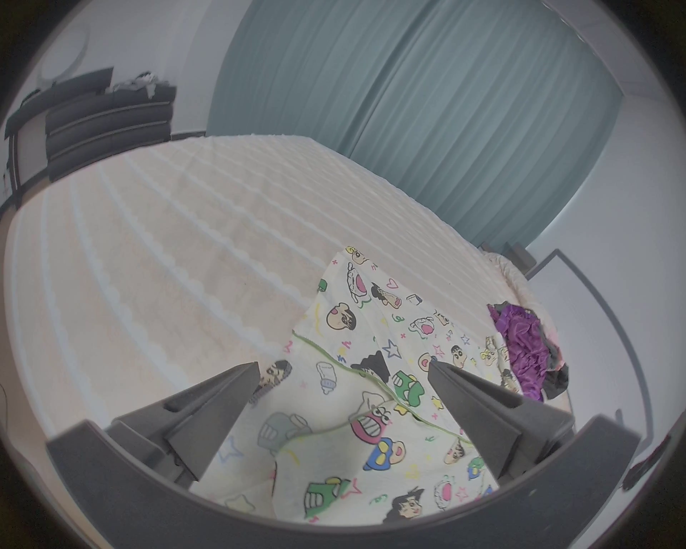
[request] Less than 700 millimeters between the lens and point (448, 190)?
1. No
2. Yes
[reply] 1
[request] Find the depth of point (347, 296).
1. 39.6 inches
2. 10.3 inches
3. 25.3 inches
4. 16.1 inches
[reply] 2
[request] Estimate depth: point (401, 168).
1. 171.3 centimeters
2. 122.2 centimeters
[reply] 2
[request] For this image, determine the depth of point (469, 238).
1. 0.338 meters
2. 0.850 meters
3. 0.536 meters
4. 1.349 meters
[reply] 4
